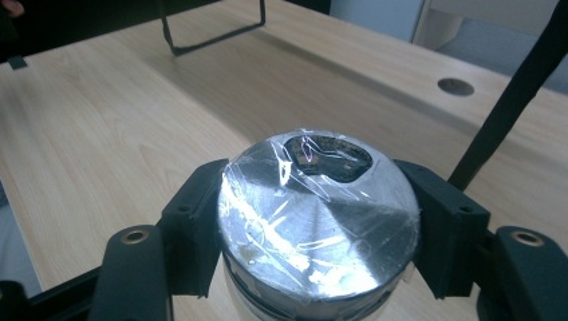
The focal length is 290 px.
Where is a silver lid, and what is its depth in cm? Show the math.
Pixel: (320, 213)
Edge pixels: (219, 224), (418, 224)
Span in the image = 418 − 219 = 199 px
Real span ≈ 5.7 cm
Depth = focal length × real span ÷ span in the image = 290 × 5.7 ÷ 199 = 8.3 cm
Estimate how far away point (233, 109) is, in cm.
42.0
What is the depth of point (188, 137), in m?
0.373
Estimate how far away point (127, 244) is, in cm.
6.6
